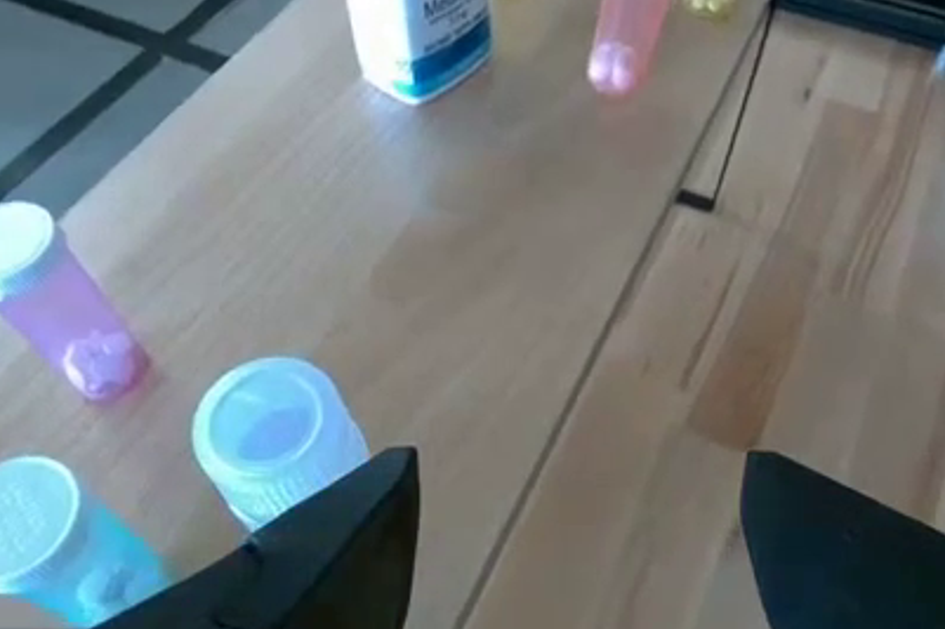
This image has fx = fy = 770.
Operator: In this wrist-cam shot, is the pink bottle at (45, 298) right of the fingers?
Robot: No.
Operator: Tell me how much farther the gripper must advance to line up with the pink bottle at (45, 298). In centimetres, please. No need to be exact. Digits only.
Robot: 9
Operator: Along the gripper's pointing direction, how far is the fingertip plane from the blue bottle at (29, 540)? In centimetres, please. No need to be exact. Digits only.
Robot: 3
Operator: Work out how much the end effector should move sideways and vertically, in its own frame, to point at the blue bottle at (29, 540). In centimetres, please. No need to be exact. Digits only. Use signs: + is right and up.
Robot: [-11, -3]
